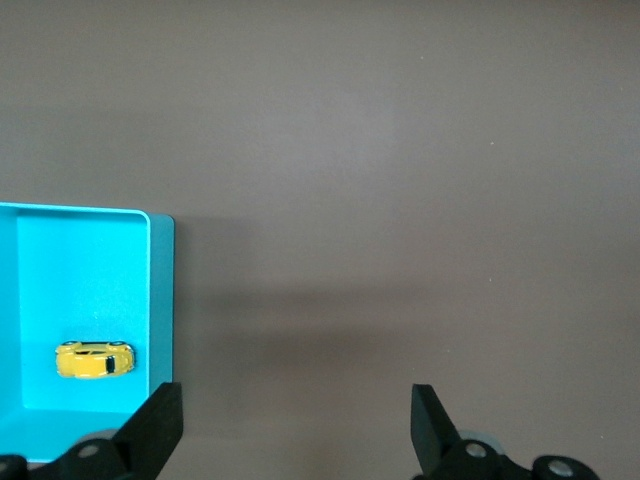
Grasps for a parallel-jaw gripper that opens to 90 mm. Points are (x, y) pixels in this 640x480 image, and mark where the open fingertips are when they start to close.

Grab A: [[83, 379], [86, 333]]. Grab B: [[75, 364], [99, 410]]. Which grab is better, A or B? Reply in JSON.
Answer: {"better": "A", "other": "finger_hits_object"}

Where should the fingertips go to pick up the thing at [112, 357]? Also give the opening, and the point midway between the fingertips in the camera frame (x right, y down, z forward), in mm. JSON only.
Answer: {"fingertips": [[100, 332], [102, 380]], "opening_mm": 72, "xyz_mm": [-317, 161, 550]}

